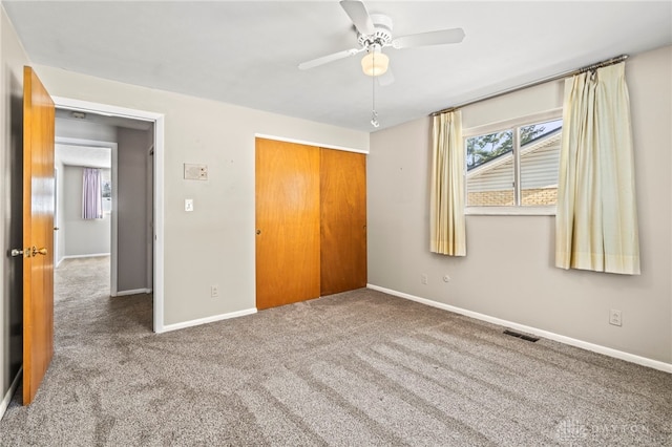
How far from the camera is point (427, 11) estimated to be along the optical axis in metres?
1.89

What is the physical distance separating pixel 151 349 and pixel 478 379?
2.56 metres

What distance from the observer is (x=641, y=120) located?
243cm

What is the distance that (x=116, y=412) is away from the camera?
1844mm

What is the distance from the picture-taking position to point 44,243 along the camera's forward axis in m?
2.20

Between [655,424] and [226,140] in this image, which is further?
[226,140]

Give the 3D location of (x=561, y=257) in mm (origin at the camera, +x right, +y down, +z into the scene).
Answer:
(1941, 294, 2803)

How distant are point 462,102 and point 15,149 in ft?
12.5

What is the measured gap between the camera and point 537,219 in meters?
3.04

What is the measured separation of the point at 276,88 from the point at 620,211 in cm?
303

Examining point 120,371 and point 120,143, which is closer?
point 120,371

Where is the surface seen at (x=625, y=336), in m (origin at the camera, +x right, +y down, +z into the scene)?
(2.25, 0.88, 2.53)

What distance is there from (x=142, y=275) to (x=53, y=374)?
2.66 m

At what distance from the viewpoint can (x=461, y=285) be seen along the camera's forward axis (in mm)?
3678

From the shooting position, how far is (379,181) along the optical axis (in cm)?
470

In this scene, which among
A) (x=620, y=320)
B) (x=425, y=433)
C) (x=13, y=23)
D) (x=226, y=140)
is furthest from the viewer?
(x=226, y=140)

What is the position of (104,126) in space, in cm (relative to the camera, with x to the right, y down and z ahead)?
(-318, -133, 446)

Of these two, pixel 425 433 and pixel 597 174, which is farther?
pixel 597 174

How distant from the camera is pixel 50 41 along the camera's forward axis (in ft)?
7.32

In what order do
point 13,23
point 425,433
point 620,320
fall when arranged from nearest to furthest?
1. point 425,433
2. point 13,23
3. point 620,320

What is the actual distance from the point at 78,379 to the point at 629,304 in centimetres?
405

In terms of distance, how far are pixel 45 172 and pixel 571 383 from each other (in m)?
3.88

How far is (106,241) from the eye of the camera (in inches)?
341
